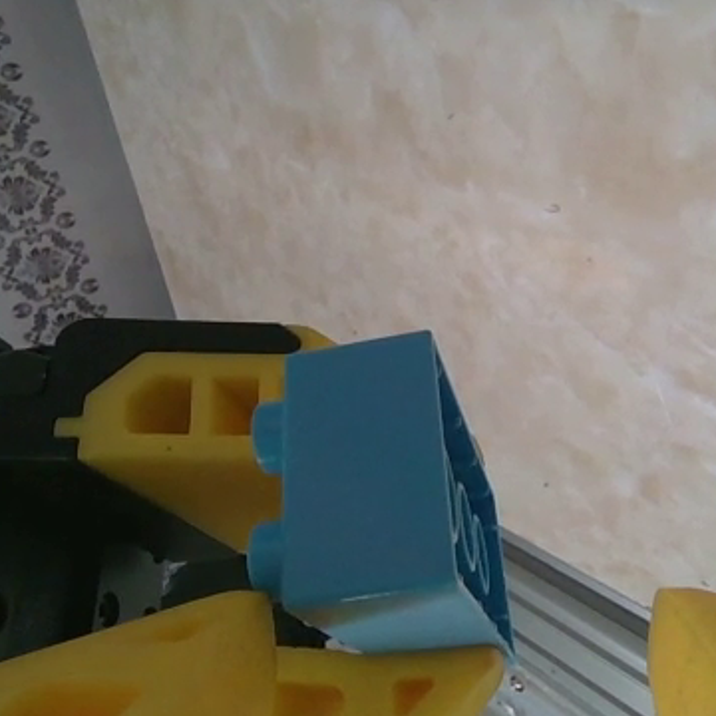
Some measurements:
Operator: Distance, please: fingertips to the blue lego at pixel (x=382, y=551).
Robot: about 17 mm
